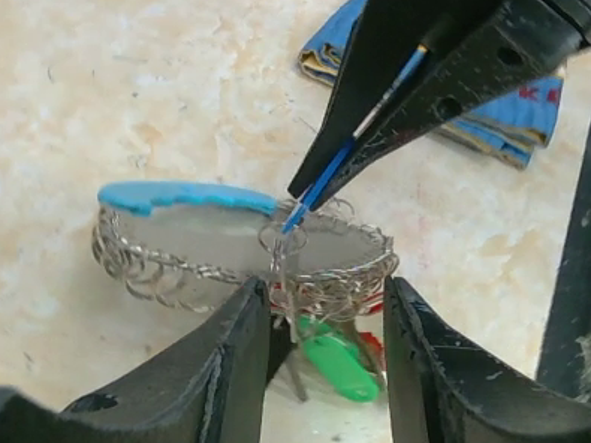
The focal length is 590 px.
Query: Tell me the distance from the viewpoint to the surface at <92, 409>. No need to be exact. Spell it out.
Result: Seven centimetres
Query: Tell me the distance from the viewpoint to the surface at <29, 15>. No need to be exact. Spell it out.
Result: Forty-four centimetres
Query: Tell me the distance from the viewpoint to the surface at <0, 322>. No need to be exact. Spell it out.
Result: Twenty-nine centimetres
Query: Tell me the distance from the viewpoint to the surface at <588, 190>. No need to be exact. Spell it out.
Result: Forty-five centimetres
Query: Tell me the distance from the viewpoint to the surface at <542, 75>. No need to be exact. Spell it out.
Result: Fourteen centimetres
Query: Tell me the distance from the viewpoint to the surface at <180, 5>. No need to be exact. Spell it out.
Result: Forty-eight centimetres
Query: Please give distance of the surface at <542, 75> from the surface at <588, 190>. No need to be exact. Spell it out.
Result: Thirty-five centimetres
